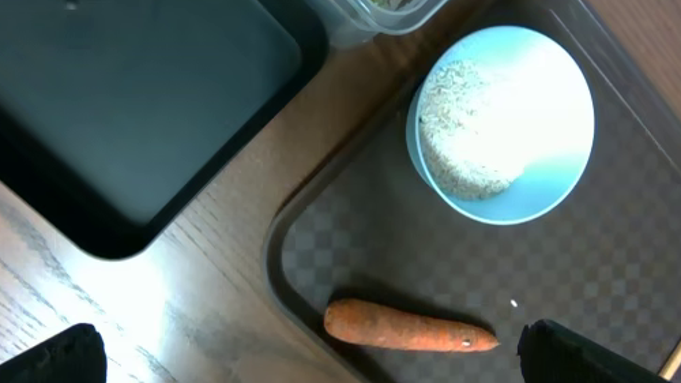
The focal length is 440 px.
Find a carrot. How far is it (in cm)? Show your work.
Location: (368, 325)
Edges: (406, 350), (414, 315)
Span in pixels = √((414 − 406)² + (350 − 315)²) = 36 px
Actual span ≈ 2.3 cm
Distance from the camera = focal length × actual span / span in pixels = 440 × 2.3 / 36 = 28.1 cm
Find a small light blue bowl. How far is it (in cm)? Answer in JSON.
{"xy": [499, 47], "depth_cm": 28.1}
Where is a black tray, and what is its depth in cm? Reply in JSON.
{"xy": [610, 266], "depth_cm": 34.1}
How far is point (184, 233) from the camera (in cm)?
28.8
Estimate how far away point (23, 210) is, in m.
0.27
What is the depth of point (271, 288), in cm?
29.4
